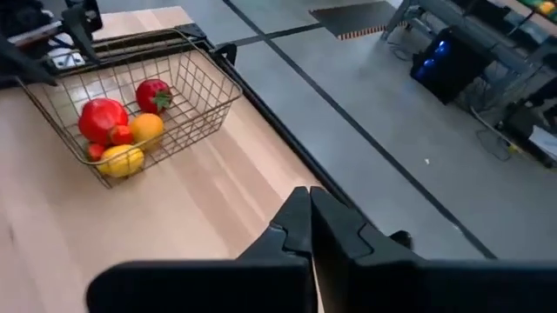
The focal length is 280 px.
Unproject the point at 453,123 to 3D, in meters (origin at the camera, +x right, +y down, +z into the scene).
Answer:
(1.584, -0.309, 2.535)

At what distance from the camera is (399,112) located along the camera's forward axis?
2.40 meters

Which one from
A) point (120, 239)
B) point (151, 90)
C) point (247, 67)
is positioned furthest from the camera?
point (247, 67)

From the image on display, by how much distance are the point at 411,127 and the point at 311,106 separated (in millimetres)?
874

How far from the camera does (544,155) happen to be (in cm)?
255.9

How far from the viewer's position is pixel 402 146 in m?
2.15

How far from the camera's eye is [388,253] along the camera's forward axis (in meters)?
0.06

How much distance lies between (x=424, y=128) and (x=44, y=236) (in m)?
2.53

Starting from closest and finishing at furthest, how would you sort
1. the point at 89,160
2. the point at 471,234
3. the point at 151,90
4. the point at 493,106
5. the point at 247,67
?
the point at 89,160 < the point at 151,90 < the point at 471,234 < the point at 247,67 < the point at 493,106

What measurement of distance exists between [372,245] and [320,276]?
0.082 ft

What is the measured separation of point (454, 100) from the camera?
274.0 centimetres

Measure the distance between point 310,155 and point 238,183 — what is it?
17.9cm

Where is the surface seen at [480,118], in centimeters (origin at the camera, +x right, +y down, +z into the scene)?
(191.2, -36.5, 264.7)

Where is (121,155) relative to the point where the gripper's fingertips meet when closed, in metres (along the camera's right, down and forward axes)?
(-0.248, -0.022, 0.318)

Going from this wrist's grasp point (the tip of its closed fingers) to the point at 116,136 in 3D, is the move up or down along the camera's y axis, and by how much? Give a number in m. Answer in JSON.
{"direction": "up", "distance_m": 0.053}

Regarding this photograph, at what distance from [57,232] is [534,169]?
3.30m

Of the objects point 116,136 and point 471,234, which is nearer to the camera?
point 116,136

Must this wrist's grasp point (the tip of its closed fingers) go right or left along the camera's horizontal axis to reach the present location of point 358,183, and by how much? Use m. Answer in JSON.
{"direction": "right", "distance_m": 0.506}

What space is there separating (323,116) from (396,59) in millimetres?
1413

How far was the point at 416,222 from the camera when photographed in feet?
5.85

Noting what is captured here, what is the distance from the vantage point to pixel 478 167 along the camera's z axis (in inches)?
89.21

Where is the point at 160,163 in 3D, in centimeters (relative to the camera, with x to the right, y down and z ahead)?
(-22.2, 1.2, 53.5)

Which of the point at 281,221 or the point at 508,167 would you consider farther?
the point at 508,167

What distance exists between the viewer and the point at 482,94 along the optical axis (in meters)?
2.85

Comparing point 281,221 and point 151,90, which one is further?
point 151,90

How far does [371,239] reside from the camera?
0.225 feet

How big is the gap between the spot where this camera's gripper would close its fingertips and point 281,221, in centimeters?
3.3
